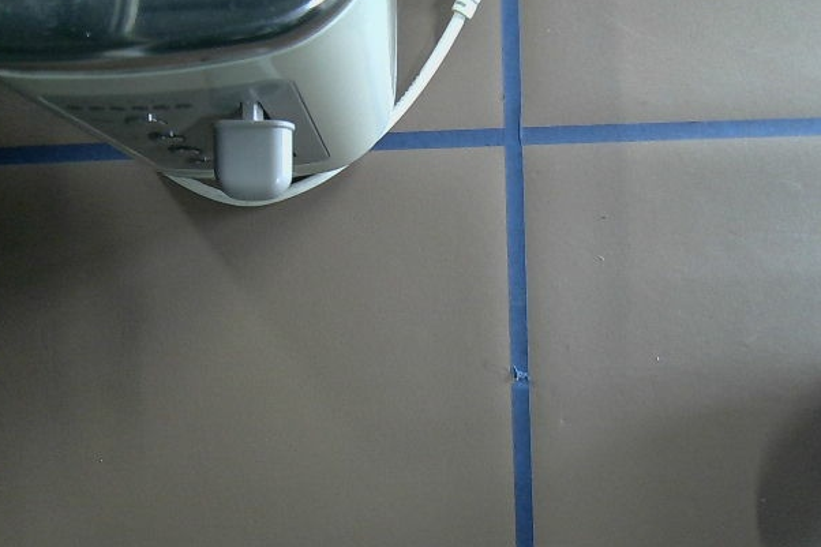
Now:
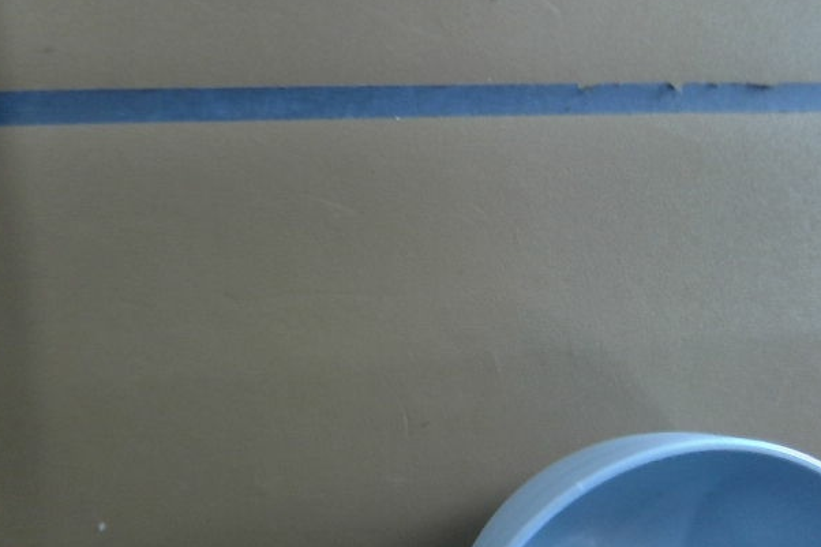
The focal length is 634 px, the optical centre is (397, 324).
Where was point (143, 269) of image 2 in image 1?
[687, 216]
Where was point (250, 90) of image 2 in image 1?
[746, 121]
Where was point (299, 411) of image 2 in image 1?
[768, 297]
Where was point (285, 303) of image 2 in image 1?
[762, 236]
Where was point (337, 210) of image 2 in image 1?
[792, 185]
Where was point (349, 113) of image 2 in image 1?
[799, 133]
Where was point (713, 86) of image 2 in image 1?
out of view
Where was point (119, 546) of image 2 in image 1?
[666, 369]
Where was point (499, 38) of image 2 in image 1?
out of view
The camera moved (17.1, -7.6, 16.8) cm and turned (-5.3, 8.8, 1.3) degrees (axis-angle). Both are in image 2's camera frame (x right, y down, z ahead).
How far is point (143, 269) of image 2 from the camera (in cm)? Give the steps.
Match in image 1: (687, 216)
Lens distortion: small
Corrected for the turn = (687, 216) rotated by (5.3, -8.8, -1.3) degrees = (578, 157)
Shift in x = 578 - 143 = 435 px
Pixels from centre = 578 - 397 = 181 px
Depth = (focal length × move right - pixels from centre × move ahead) / shift = (634 × 17.1 - 181 × 16.8) / 435 = (10841.4 - 3040.8) / 435 = 7800.6 / 435 = 17.9 cm
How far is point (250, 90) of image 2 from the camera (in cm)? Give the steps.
Match in image 1: (746, 121)
Lens distortion: small
Corrected for the turn = (746, 121) rotated by (5.3, -8.8, -1.3) degrees = (632, 64)
Shift in x = 632 - 250 = 382 px
Pixels from centre = 632 - 397 = 235 px
Depth = (focal length × move right - pixels from centre × move ahead) / shift = (634 × 17.1 - 235 × 16.8) / 382 = (10841.4 - 3948) / 382 = 6893.4 / 382 = 18.0 cm
